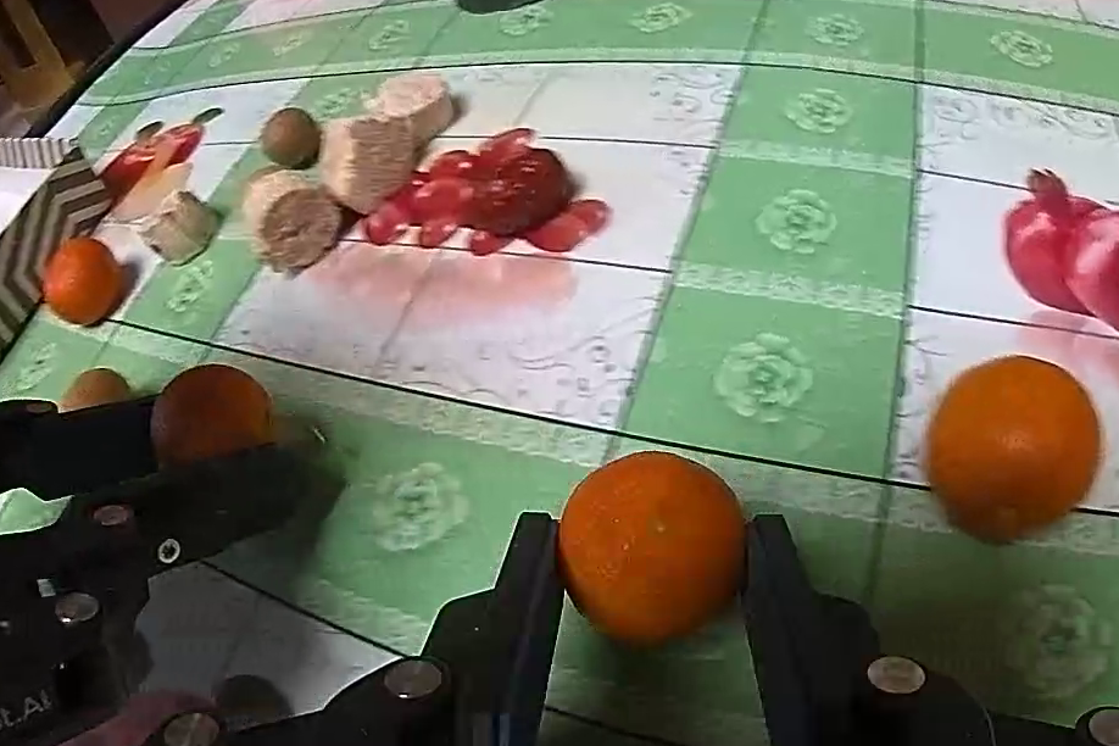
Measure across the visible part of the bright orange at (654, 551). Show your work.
Actual size ≈ 2.9 cm
Opposite edges: (623, 457), (682, 634)
Apparent size = √((682 − 623)² + (634 − 457)²) = 187 px
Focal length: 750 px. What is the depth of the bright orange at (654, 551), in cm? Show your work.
Depth = focal length × actual size / apparent size = 750 × 2.9 / 187 = 11.6 cm
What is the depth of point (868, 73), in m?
0.227
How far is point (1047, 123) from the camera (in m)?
0.202
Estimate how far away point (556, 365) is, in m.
0.176
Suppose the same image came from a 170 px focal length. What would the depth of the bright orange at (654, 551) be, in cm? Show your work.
Depth = focal length × actual size / apparent size = 170 × 2.9 / 187 = 2.6 cm
